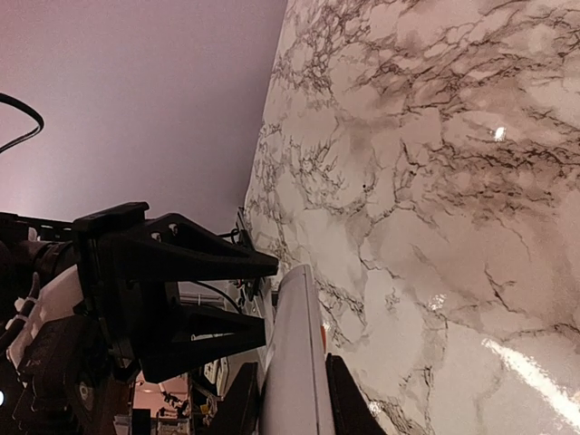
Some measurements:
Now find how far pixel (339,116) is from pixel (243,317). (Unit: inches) 9.1
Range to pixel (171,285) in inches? 7.6
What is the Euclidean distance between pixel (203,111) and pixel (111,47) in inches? 11.3
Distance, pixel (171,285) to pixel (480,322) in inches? 7.3
